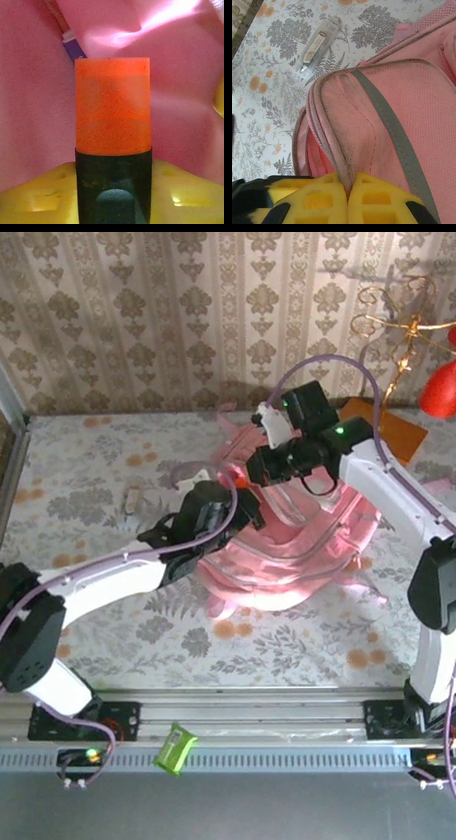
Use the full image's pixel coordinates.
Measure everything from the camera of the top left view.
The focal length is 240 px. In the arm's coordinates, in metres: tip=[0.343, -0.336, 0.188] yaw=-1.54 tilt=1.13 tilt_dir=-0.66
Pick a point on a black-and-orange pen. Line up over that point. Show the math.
Black-and-orange pen: pixel (112, 105)
Going straight down, the gripper lands at: (115, 175)
Gap right in the image ~ -0.022 m
Gap up in the image ~ 0.021 m
Image right, in the arm's axes = (cos(yaw), sin(yaw)) = (cos(-1.54), sin(-1.54)) = (0.031, -1.000)
Image up, in the arm's axes = (-sin(yaw), cos(yaw)) = (1.000, 0.031)
Move = gap right * image right + gap up * image up = -0.022 * (0.031, -1.000) + 0.021 * (1.000, 0.031) = (0.020, 0.023) m
Target = tip + move = (0.343, -0.336) + (0.020, 0.023) = (0.363, -0.313) m
Distance to move = sqrt(0.020**2 + 0.023**2) = 0.030 m
Lined up already (within 0.02 m)? 0.030 >= 0.02, so no
